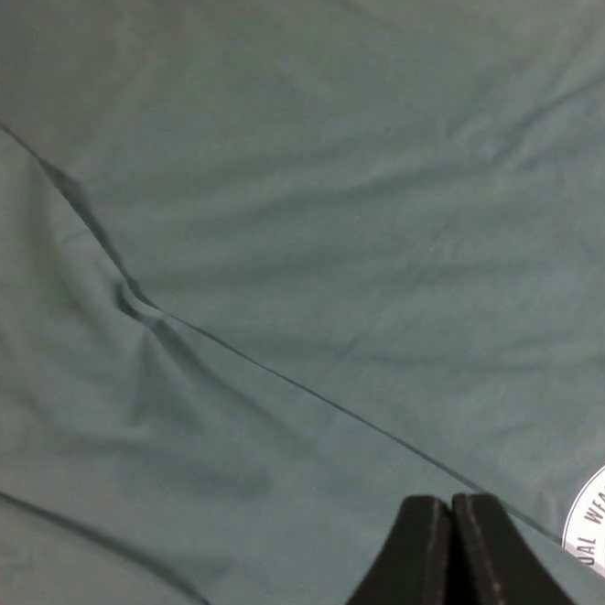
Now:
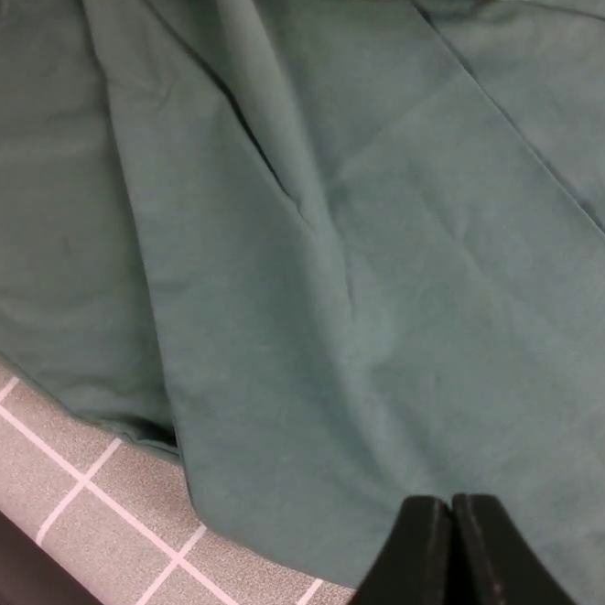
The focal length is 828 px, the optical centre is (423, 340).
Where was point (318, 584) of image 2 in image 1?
out of view
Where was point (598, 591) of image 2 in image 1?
out of view
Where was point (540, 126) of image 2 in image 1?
[570, 270]
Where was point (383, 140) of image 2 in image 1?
[410, 296]
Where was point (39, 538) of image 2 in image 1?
out of view
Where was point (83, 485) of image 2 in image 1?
out of view
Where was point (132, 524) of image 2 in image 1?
out of view
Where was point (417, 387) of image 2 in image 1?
hidden
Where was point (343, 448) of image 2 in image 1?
out of view
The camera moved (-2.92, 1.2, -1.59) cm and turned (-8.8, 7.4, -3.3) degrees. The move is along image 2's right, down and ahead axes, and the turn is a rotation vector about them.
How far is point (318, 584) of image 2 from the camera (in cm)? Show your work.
In image 1: out of view, so can't triangulate
Estimated depth ≈ 33.0 cm
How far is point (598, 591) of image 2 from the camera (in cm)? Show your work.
In image 1: out of view, so can't triangulate
Estimated depth ≈ 31.1 cm
